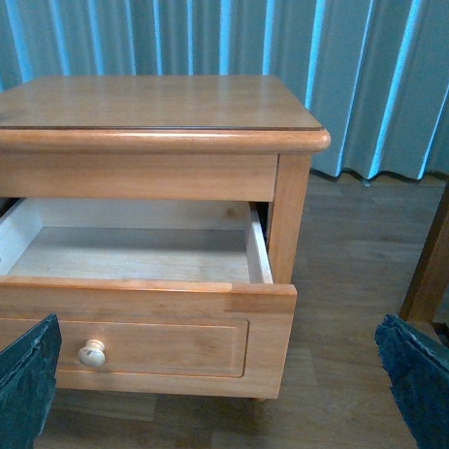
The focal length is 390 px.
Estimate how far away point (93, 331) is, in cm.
36.6
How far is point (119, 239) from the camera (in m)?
0.60
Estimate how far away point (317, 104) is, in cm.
139.1
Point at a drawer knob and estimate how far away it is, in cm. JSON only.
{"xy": [90, 354], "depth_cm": 35.7}
